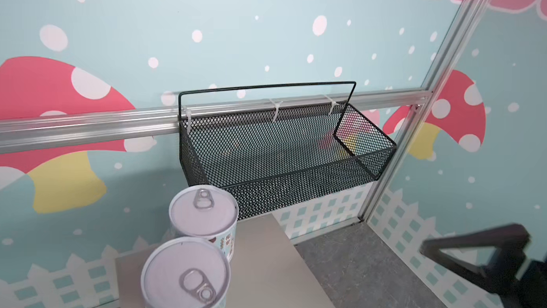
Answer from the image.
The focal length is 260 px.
**Question:** What's the grasp width for the back blue can located at [202, 214]?
A. 0.118 meters B. 0.052 meters C. 0.078 meters
**Answer:** C

**Question:** What's the camera depth reading for the back blue can located at [202, 214]?
A. 0.146 meters B. 0.286 meters
**Answer:** B

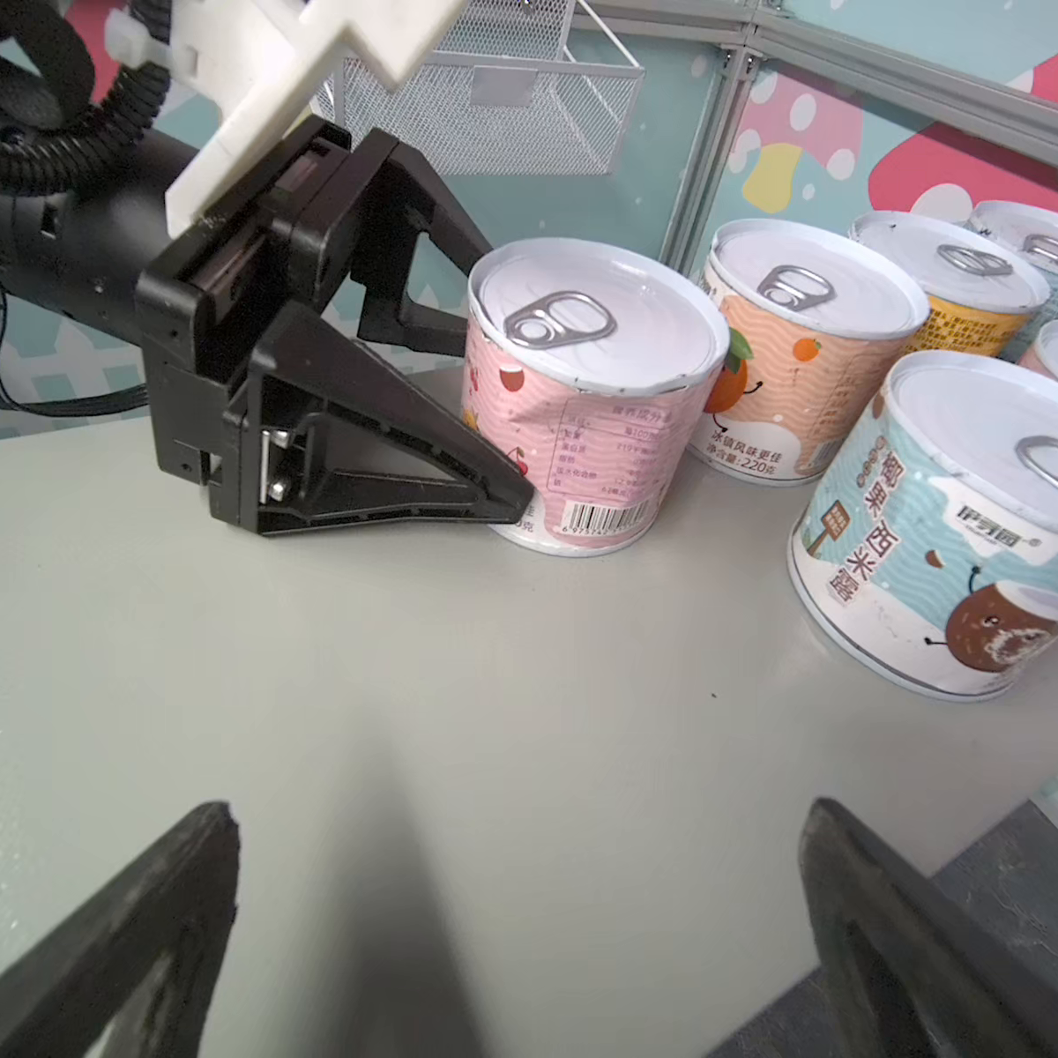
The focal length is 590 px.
**Question:** What's the grasp width for the pink can located at [587, 393]?
A. 0.017 meters B. 0.034 meters C. 0.069 meters
**Answer:** C

**Question:** What's the camera depth reading for the pink can located at [587, 393]?
A. 0.152 meters B. 0.080 meters C. 0.042 meters
**Answer:** A

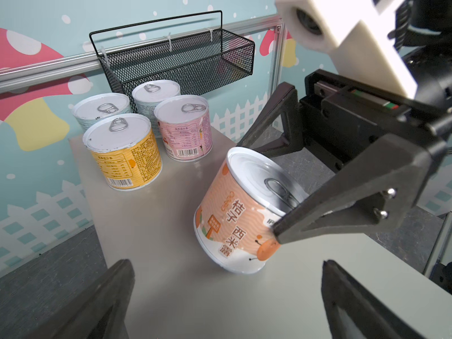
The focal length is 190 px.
**Question:** What's the camera depth reading for the pink can located at [183, 129]?
A. 0.244 meters B. 0.461 meters
**Answer:** A

